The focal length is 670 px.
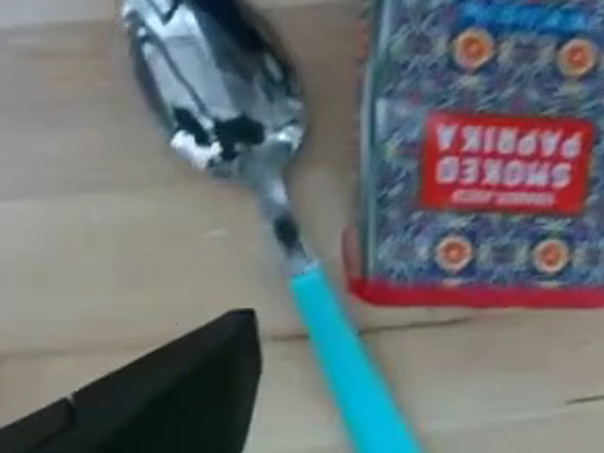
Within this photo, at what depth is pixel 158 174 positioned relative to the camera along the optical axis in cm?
19.3

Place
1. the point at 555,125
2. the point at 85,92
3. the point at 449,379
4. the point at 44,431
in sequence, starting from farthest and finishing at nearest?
the point at 449,379 → the point at 85,92 → the point at 555,125 → the point at 44,431

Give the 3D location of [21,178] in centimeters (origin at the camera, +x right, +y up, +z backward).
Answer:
(-7.2, 1.3, -19.6)

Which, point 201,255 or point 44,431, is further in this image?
point 201,255

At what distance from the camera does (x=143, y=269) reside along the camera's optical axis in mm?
202

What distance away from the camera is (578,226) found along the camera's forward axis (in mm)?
145

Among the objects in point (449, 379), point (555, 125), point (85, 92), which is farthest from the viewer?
point (449, 379)

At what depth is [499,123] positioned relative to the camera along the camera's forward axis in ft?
0.458

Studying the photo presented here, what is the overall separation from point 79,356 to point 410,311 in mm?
97

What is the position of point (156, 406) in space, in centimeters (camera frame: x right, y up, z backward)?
(-1.6, -2.0, -8.0)

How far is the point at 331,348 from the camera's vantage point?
0.196 metres

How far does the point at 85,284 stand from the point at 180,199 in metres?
0.037

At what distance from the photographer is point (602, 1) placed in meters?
0.132

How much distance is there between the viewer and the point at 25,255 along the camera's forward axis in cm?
20.2

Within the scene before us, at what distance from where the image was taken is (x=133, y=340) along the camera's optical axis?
20.9 centimetres

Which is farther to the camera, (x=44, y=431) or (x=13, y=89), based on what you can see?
(x=13, y=89)

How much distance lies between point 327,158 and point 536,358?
0.092 m

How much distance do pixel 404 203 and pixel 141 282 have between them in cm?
9.0

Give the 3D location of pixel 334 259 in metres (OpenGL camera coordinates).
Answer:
(0.010, -0.010, -0.197)

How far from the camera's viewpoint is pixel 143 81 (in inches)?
6.80

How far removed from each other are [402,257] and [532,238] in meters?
0.030

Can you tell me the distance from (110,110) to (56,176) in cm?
2.4
